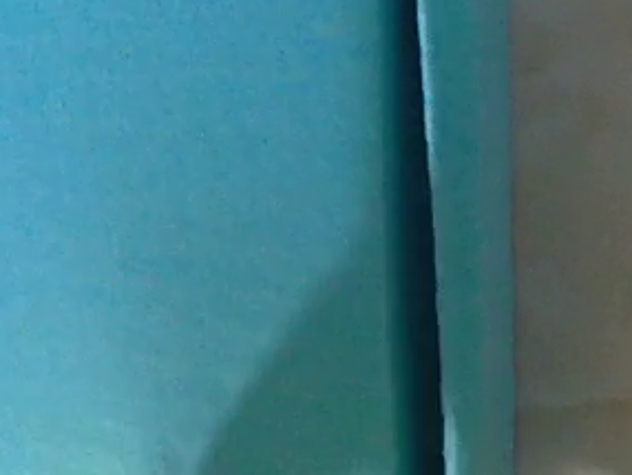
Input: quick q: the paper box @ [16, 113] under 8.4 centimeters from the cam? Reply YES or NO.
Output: NO
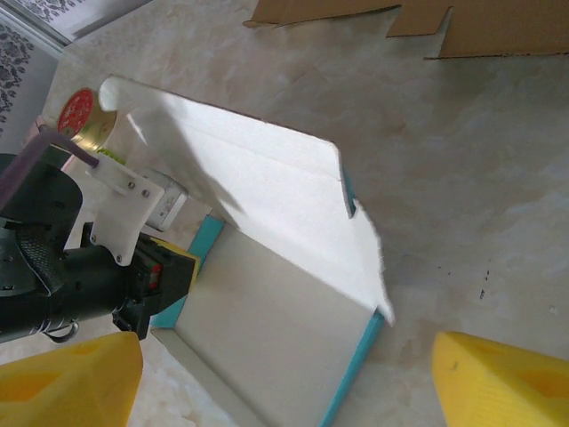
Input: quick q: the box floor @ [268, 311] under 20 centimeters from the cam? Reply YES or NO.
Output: NO
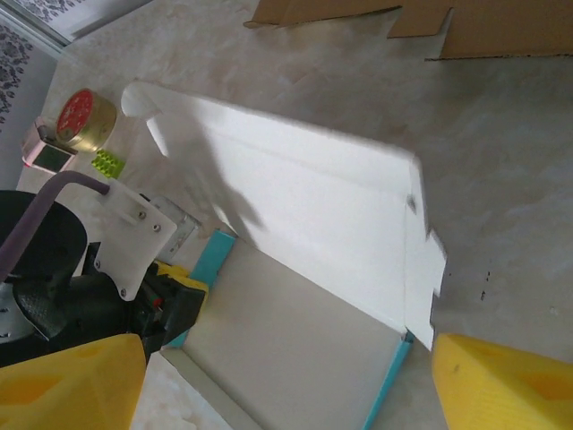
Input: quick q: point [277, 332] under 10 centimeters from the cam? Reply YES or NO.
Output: NO
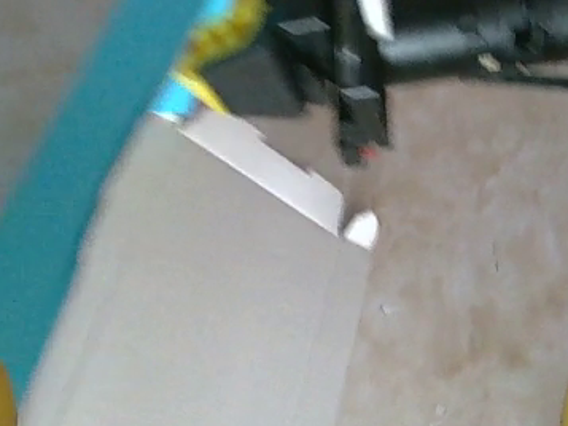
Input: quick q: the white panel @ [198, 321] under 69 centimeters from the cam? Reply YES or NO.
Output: YES
